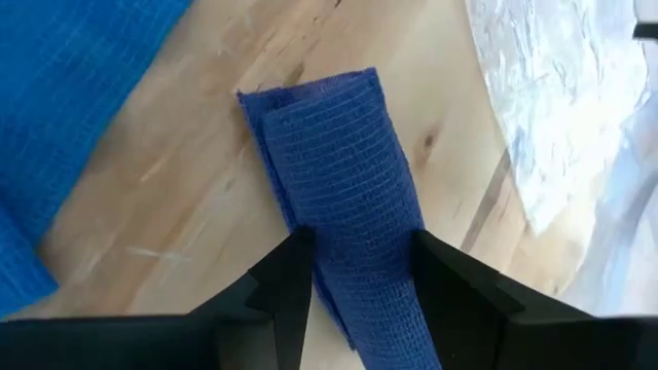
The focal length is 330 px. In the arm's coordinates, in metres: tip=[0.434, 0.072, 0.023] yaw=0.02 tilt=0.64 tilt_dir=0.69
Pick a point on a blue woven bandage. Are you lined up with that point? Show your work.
Blue woven bandage: at (350, 256)
Where the gripper would land, going straight down: (362, 242)
Gap right in the picture ≈ -0.005 m
Gap up in the picture ≈ -0.004 m
Picture right, in the arm's axes = (cos(yaw), sin(yaw)) = (cos(0.02), sin(0.02)) = (1.000, 0.020)
Picture up, in the arm's axes = (-sin(yaw), cos(yaw)) = (-0.020, 1.000)
Move = gap right * picture right + gap up * picture up = -0.005 * (1.000, 0.020) + (-0.004) * (-0.020, 1.000) = (-0.005, -0.004) m
Goal = tip + move = (0.434, 0.072) + (-0.005, -0.004) = (0.429, 0.068) m
Distance to move = sqrt((-0.005)^2 + (-0.004)^2) = 0.006 m
Lined up (within 0.02 m)? 0.006 < 0.02, so yes
